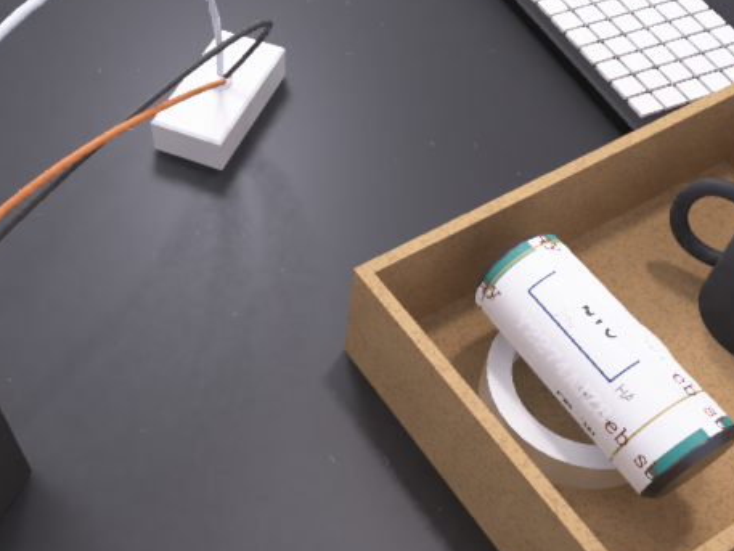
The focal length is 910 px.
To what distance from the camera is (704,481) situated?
1.596ft

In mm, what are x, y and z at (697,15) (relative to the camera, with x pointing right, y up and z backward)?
(237, 188, -700)

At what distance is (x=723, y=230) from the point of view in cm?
59.3

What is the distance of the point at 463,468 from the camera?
1.476 ft

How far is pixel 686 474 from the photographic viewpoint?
1.410 feet

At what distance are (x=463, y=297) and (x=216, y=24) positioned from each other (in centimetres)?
23.6

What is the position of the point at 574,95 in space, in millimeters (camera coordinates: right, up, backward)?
(143, 126, -664)

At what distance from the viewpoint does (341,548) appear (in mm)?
448

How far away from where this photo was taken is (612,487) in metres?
0.479

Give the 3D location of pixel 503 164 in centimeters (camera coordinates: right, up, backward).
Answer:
(8.9, 7.3, -61.8)

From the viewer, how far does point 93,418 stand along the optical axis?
0.478 meters

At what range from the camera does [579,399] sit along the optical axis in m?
0.442

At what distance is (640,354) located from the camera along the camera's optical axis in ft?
1.430
